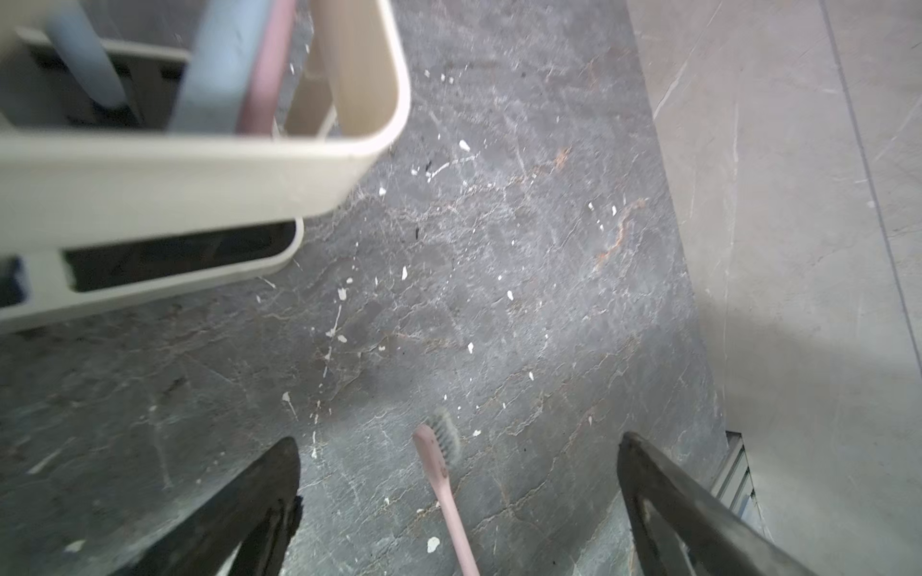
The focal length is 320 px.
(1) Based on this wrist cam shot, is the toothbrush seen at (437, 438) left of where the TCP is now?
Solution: Yes.
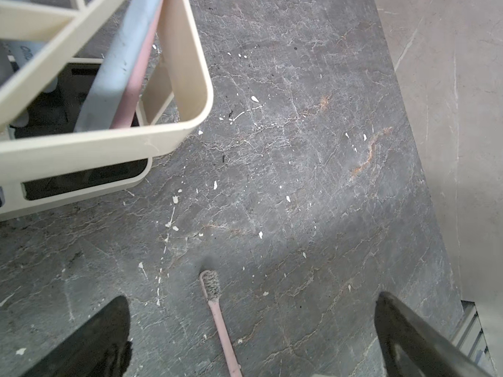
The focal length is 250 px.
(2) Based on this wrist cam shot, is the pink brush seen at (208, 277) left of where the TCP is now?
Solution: Yes.
